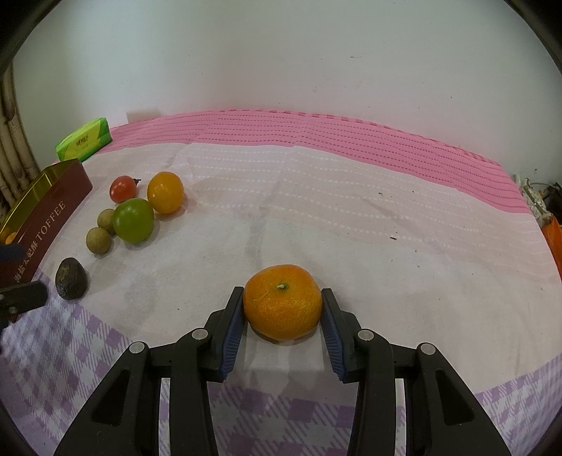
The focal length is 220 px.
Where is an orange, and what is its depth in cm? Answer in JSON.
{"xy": [281, 300], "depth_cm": 9.6}
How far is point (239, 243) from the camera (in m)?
0.15
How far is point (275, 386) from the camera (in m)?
0.09
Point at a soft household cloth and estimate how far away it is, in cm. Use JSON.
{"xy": [424, 241], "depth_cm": 15.8}
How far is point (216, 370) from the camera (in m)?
0.06
